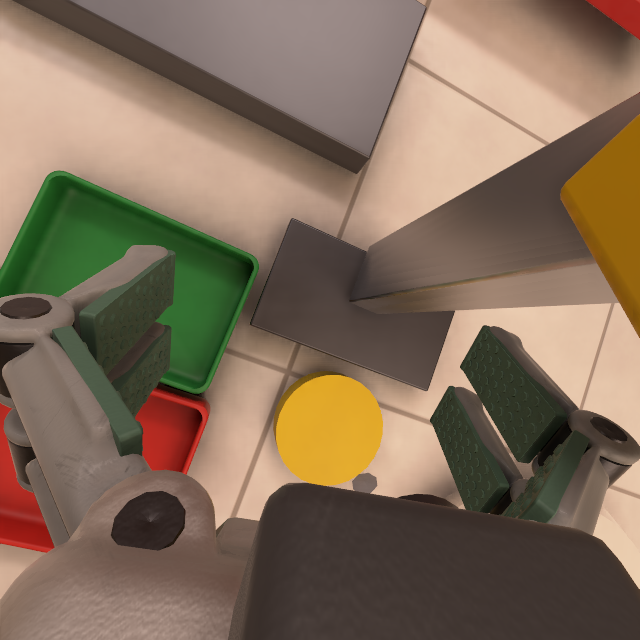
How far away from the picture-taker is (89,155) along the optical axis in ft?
0.850

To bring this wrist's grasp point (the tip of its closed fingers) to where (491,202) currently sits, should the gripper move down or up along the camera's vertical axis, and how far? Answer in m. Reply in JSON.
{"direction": "up", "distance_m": 0.057}

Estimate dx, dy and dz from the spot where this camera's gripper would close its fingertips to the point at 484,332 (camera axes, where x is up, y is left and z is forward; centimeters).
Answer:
(0.6, -6.0, -0.7)

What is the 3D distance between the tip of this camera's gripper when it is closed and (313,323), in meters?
0.139

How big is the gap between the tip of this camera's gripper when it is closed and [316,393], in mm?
147

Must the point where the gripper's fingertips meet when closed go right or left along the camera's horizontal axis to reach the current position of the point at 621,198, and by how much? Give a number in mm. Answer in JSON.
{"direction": "right", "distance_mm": 65}

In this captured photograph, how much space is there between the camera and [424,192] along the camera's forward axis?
12.63 inches

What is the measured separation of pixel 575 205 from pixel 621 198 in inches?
0.47

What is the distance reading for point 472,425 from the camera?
0.413ft

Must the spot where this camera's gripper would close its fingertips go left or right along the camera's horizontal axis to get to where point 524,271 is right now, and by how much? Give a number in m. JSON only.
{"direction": "right", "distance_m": 0.063}

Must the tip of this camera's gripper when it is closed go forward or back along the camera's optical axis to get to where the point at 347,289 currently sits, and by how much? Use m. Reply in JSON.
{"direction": "forward", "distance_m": 0.145}

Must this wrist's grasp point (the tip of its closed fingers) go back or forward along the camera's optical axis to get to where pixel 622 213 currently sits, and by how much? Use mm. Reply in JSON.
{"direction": "back", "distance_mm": 62}

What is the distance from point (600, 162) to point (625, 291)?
38 millimetres

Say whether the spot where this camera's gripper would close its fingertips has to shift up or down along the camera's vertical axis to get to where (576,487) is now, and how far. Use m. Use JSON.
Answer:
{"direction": "down", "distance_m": 0.023}

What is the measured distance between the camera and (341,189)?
11.93 inches

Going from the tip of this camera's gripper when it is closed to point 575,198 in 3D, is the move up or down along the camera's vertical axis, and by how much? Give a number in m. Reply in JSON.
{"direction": "up", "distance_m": 0.041}

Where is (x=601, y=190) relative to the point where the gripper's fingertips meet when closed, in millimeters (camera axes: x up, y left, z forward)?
(40, -65, -54)

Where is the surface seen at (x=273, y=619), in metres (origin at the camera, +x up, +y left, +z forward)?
(-0.017, 0.003, 0.020)

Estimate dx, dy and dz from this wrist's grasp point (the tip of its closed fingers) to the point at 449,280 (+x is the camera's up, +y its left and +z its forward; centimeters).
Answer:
(2.7, -5.4, 1.1)
